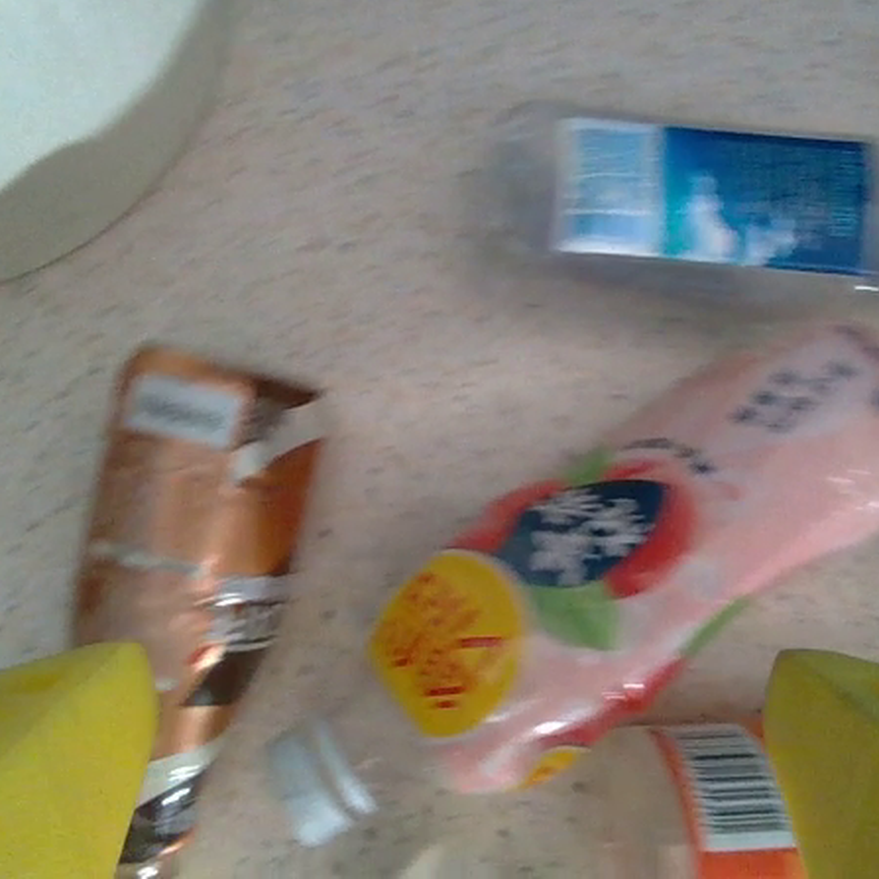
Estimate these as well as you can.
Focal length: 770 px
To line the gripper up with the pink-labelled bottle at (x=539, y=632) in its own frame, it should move 20 mm right and 60 mm down.
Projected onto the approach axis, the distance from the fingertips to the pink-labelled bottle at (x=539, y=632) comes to 73 mm.
